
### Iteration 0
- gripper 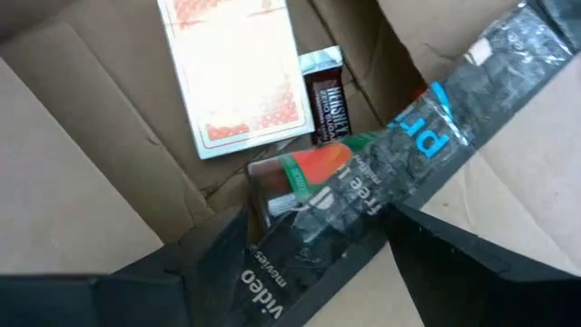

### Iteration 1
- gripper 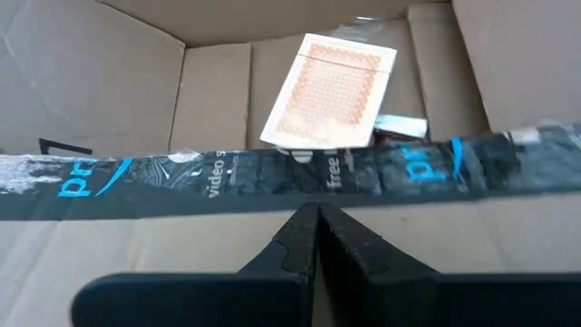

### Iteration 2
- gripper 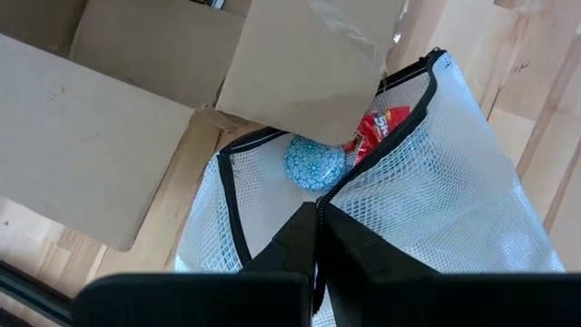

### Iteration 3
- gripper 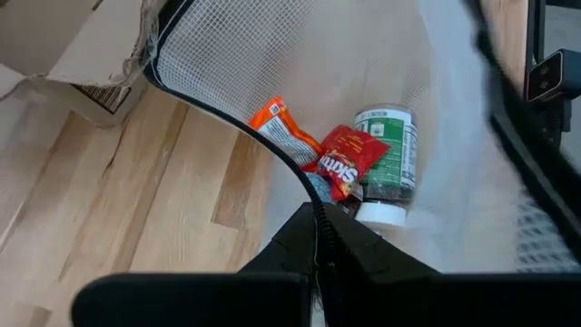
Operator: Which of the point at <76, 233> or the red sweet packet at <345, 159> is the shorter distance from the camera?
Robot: red sweet packet at <345, 159>
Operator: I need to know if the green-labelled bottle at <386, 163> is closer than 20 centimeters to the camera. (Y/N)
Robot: N.
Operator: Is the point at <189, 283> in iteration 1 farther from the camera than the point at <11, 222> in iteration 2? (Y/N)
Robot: N.
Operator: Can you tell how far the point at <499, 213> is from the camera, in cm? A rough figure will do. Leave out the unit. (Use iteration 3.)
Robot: 30
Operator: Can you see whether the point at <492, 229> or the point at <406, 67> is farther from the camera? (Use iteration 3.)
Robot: point at <406, 67>
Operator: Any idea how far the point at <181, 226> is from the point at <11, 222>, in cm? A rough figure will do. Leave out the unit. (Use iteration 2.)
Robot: 24
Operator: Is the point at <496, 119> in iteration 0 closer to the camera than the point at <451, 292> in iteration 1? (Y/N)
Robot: N.
